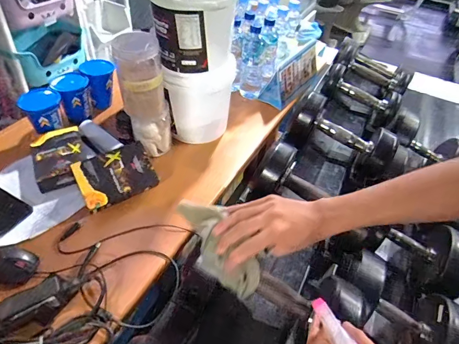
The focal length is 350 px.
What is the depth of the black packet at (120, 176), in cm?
73.1
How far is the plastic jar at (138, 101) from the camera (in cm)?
77.1
